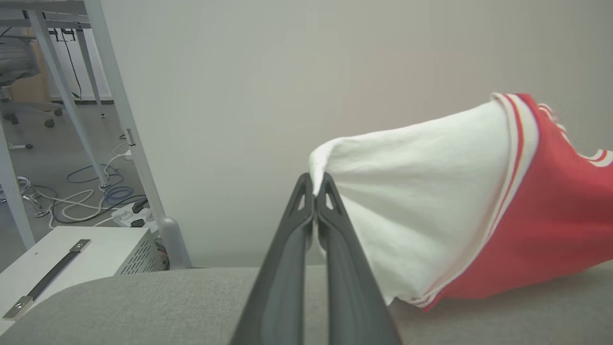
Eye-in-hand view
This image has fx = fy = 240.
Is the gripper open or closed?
The gripper is closed, with its fingertips together.

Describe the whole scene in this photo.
A red and white piece of fabric is lifted above a grey surface, in front of a plain pale panel. Dark gripper fingers reach up from the bottom of the view to one corner of the fabric. On the left, past the panel, there are metal legs, tangled cables on the floor, part of a wheeled chair and a white box-like unit.

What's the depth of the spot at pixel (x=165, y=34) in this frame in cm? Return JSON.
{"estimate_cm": 34.0}

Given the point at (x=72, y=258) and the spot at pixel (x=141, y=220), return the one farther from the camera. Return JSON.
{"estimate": "spot at pixel (x=141, y=220)"}

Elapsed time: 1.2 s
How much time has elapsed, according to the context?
The elapsed time is 1.2 s.

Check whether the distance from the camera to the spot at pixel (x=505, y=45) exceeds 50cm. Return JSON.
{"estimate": false}

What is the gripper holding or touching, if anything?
A red and white cloth

